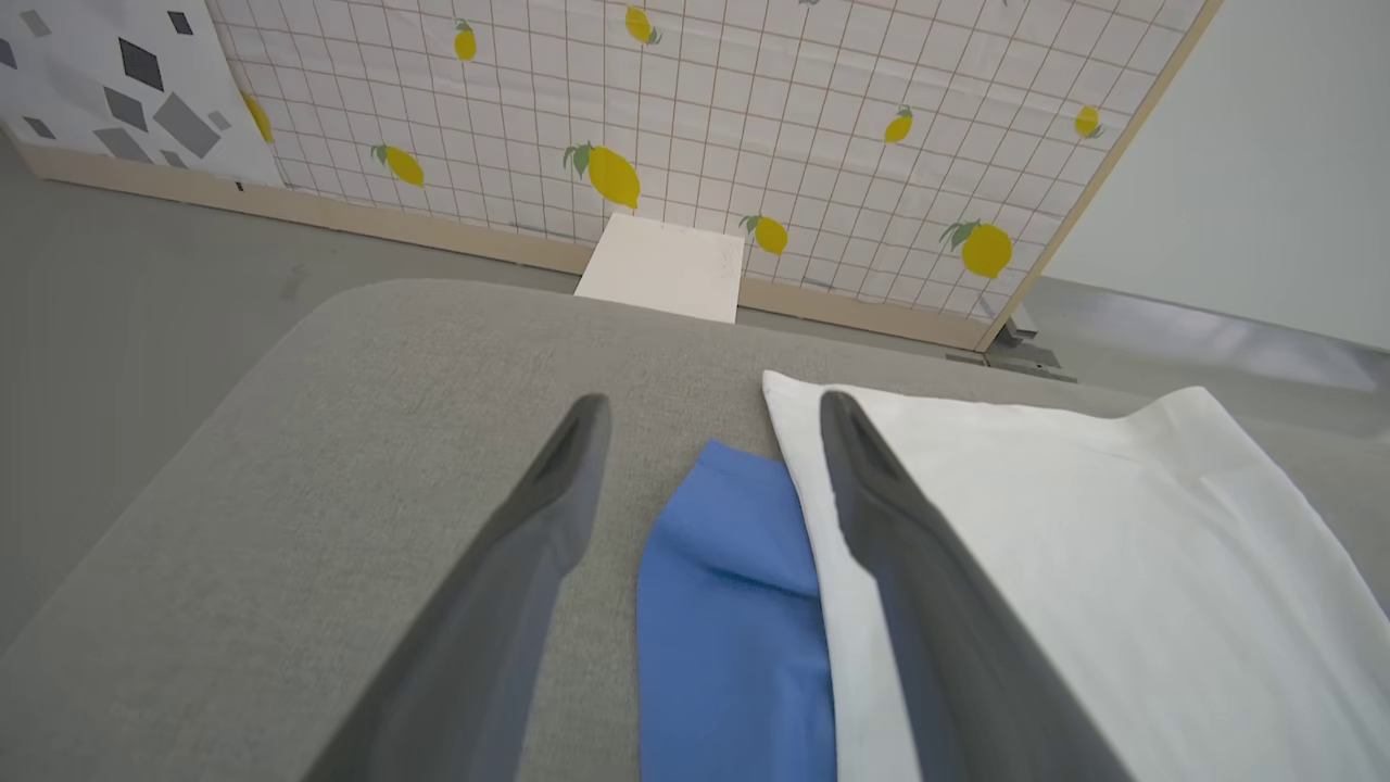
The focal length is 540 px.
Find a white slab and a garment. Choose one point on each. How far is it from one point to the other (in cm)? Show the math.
White slab: at (664, 267), depth ≈ 76.2 cm
Garment: at (731, 631), depth ≈ 22.8 cm
Gap in the image plane ≈ 26.7 cm
Depth gap = 76.2 - 22.8 = 53.4 cm
Distance = √(gap in the image plane² + depth gap²) = √(26.7² + 53.4²) = 59.7 cm
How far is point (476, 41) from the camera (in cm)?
68.1
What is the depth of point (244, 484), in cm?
25.7
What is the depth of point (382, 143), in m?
0.800
